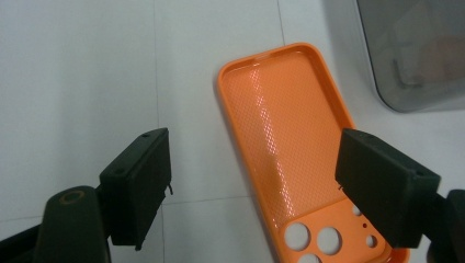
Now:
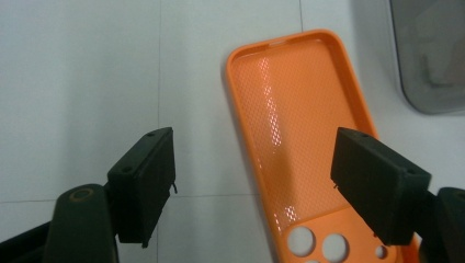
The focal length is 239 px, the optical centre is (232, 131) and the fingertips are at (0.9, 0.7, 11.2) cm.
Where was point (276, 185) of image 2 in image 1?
[270, 185]
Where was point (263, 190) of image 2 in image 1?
[259, 190]
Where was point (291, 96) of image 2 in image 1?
[278, 104]
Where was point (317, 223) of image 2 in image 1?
[311, 218]
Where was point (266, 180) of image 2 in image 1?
[261, 181]
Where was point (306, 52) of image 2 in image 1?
[289, 63]
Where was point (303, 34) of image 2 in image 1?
[285, 48]
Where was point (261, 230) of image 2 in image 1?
[259, 229]
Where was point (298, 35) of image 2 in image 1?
[281, 49]
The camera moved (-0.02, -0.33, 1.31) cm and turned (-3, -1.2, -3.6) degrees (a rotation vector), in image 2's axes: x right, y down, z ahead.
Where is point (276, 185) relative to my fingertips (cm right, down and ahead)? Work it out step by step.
Match in image 1: (270, 185)
Lens distortion: small
Without the rotation = (270, 185) rotated by (3, 1.2, 3.6) degrees = (272, 175)
Disparity in y = 175 - 185 = -10 px
Pixels from centre = 175 - 131 = 44 px
Depth = (focal length · move down - pixels from centre · move ahead) / disparity = (239 · (-0.33) - 44 · 1.31) / (-10) = (-78.87 - 57.64) / (-10) = -136.51 / (-10) = 13.7 cm
Right of the camera = (x - centre x) · depth / focal length = (276 - 232) · 13.7 / 239 = 2.5 cm
Down from the camera = (y - centre y) · depth / focal length = (185 - 131) · 13.7 / 239 = 3.1 cm
From the fingertips = (right, down, depth) - fingertips = (2.5, 3.1, 13.7) - (0.9, 0.7, 11.2) = (1.6, 2.4, 2.5) cm
Would the fingertips close on that exact spot? no
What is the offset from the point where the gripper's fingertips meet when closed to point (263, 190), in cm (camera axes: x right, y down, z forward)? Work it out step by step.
Match in image 1: (259, 190)
Lens distortion: small
Without the rotation = (259, 190) rotated by (3, 1.2, 3.6) degrees = (260, 179)
Disparity in y = 179 - 190 = -11 px
Pixels from centre = 179 - 131 = 48 px
Depth = (focal length · move down - pixels from centre · move ahead) / disparity = (239 · (-0.33) - 48 · 1.31) / (-11) = (-78.87 - 62.88) / (-11) = -141.75 / (-11) = 12.9 cm
Right of the camera = (x - centre x) · depth / focal length = (263 - 232) · 12.9 / 239 = 1.7 cm
Down from the camera = (y - centre y) · depth / focal length = (190 - 131) · 12.9 / 239 = 3.2 cm
From the fingertips = (right, down, depth) - fingertips = (1.7, 3.2, 12.9) - (0.9, 0.7, 11.2) = (0.8, 2.5, 1.7) cm
Would the fingertips close on that exact spot? no
